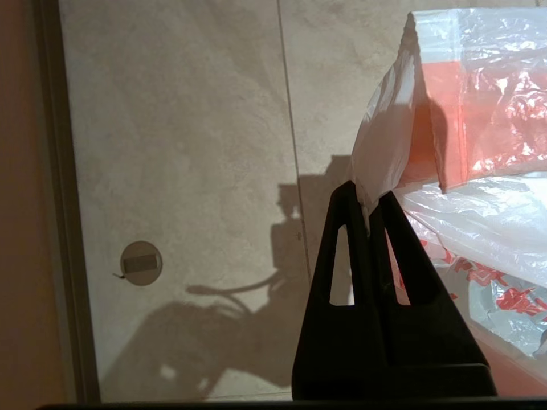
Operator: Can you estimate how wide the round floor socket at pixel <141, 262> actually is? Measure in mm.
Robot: 58 mm.
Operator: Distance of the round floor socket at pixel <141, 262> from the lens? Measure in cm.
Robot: 48.4 cm.
